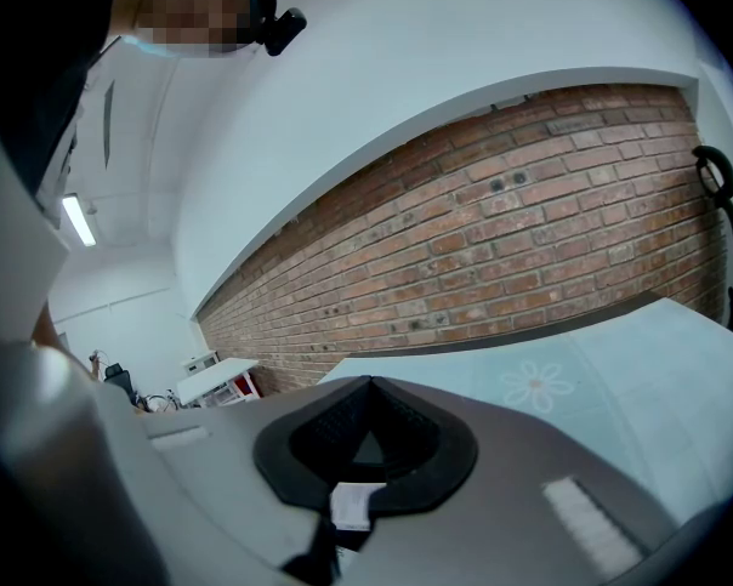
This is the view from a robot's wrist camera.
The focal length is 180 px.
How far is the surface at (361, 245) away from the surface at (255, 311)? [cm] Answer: Just about 101.2 cm.
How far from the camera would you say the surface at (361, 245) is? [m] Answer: That's 0.661 m.
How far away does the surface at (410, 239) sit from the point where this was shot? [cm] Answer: The depth is 56.7 cm.
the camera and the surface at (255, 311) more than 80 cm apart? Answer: Yes
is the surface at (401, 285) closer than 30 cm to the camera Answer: No
